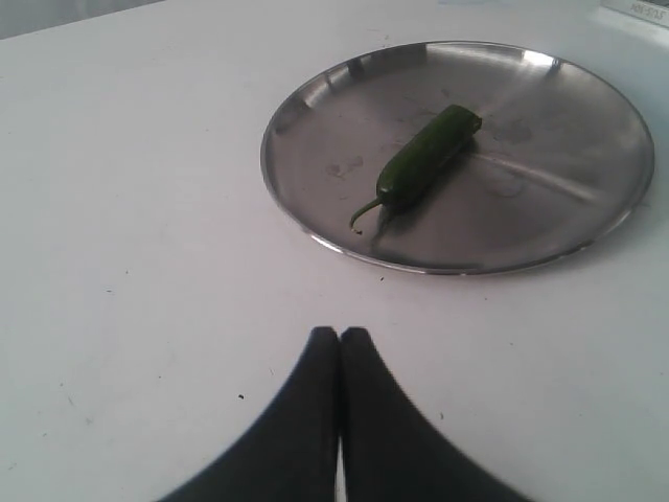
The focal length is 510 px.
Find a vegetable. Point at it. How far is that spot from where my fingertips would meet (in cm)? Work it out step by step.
Where the fingertips would meet: pixel (340, 364), depth ~ 12.0 cm
Vegetable: pixel (422, 161), depth ~ 33.6 cm
Ahead = object depth - fingertip depth = 33.6 - 12.0 = 21.6 cm
Right of the fingertips ~ 5.7 cm
Down from the fingertips ~ -7.5 cm
Distance = sqrt(ahead**2 + right**2 + down**2) = sqrt(21.6**2 + 5.7**2 + (-7.5)**2) = 23.6 cm
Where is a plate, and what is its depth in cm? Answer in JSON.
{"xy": [314, 136], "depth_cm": 40.2}
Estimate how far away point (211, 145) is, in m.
0.424
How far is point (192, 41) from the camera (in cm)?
59.3
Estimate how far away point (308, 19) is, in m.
0.609
